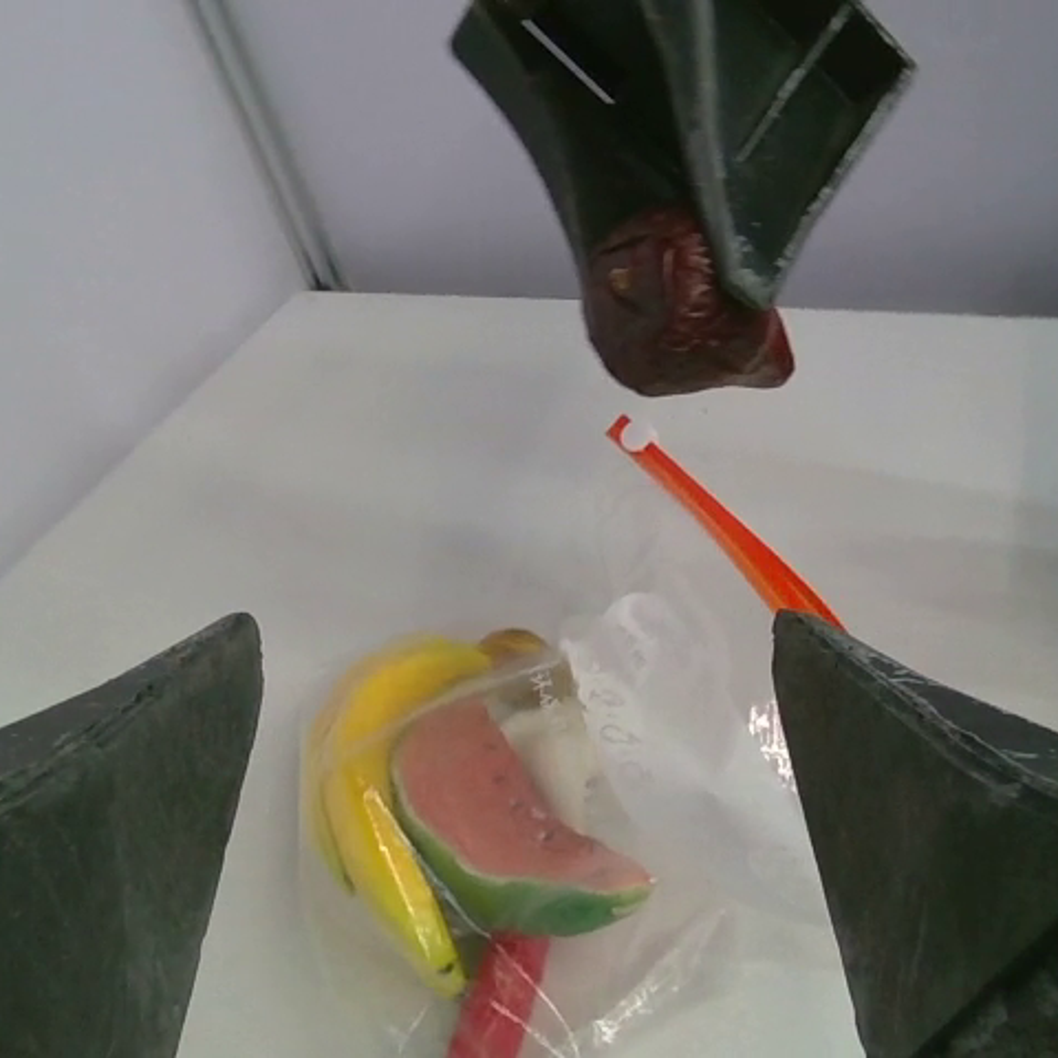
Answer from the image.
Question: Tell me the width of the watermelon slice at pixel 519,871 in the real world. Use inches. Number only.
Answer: 2.2

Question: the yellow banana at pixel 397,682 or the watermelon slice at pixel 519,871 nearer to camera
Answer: watermelon slice

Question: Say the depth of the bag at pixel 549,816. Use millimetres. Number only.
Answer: 359

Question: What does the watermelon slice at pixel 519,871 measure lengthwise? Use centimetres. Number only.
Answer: 11.4

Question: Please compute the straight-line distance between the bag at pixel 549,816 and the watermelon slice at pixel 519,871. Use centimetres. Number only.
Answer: 3.4

